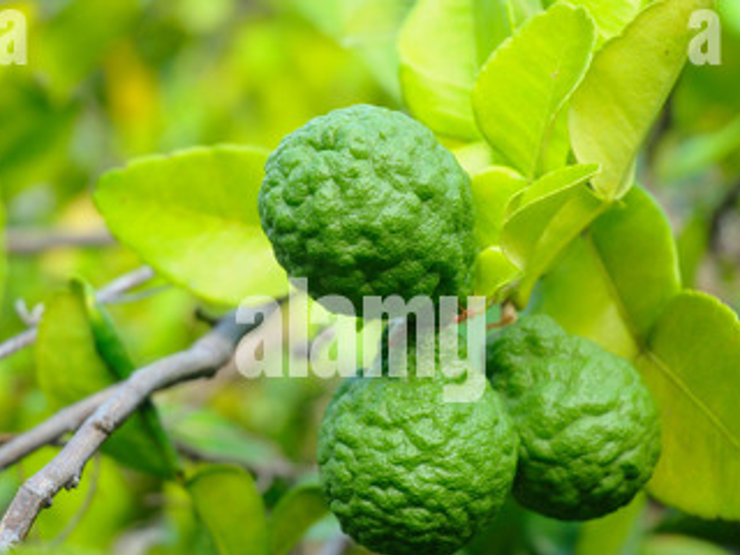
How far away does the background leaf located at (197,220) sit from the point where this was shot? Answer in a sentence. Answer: The background leaf located at (197,220) is at a depth of 15.7 inches.
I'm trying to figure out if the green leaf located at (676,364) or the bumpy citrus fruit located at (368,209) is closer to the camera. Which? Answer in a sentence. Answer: In the comparison between the green leaf located at (676,364) and the bumpy citrus fruit located at (368,209), the closer to the camera is the bumpy citrus fruit.
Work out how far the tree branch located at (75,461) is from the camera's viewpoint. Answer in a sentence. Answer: Looking through the camera, the tree branch located at (75,461) is about 13.5 inches away.
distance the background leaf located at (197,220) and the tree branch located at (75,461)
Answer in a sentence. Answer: The straight-line distance between the background leaf located at (197,220) and the tree branch located at (75,461) is 3.4 inches.
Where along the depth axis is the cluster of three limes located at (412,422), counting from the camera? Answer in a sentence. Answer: The camera is separated from the cluster of three limes located at (412,422) by 14.0 inches.
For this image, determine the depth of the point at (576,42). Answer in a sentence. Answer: The range from the camera to the point at (576,42) is 13.7 inches.
